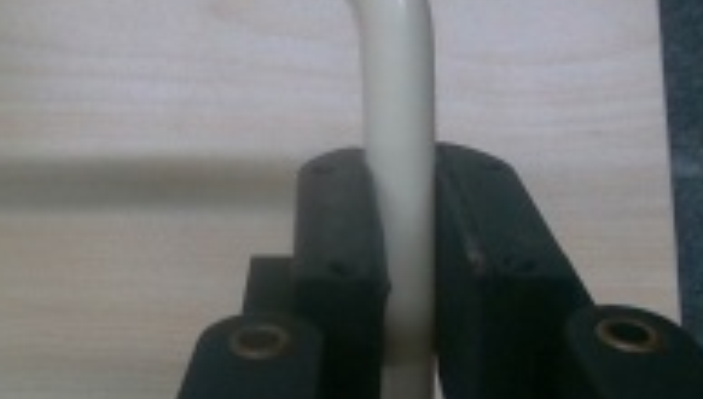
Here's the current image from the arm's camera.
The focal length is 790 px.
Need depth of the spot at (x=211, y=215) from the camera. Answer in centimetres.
22.3 centimetres
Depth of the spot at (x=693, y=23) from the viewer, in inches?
33.7 inches
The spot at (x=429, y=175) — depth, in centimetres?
8.2 centimetres
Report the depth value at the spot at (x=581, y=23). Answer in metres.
0.224 metres
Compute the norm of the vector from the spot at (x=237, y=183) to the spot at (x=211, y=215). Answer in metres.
0.012 metres
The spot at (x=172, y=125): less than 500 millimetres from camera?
yep
